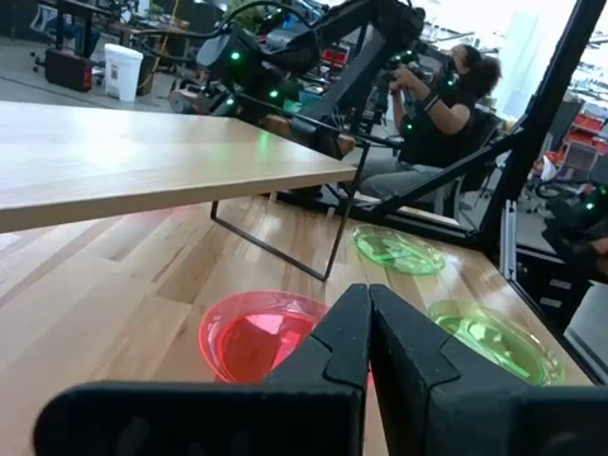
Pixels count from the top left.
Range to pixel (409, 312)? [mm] ~84 millimetres
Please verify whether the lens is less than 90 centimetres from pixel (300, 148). Yes
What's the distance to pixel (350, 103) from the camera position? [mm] ~712 millimetres
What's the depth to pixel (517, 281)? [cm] ~70.5 centimetres
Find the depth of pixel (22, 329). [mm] ~326 millimetres
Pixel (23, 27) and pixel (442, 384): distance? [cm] ~689.5 centimetres
